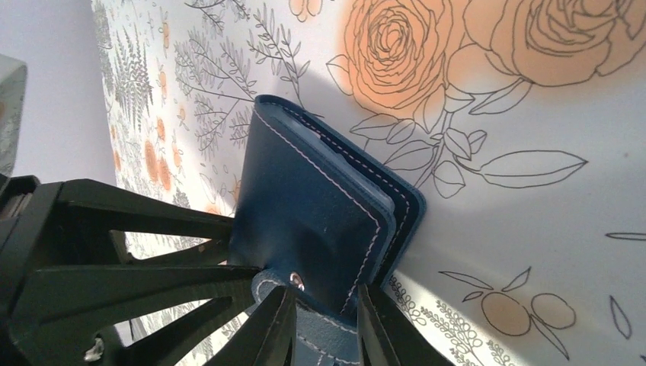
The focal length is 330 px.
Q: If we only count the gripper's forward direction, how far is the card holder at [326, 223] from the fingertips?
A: 1.4cm
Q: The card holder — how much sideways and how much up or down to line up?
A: left: 0.2cm, up: 1.8cm
